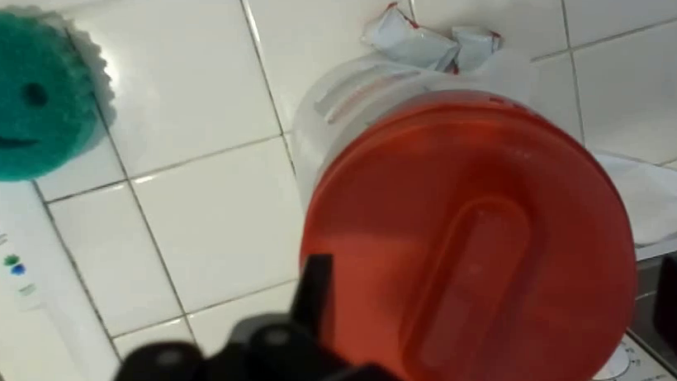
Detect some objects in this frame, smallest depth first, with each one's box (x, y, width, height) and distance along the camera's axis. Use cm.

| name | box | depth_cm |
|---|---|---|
| crumpled white wrapper | [362, 3, 97, 68] | 41.9 |
| crumpled white wrapper | [452, 26, 50, 47] | 43.2 |

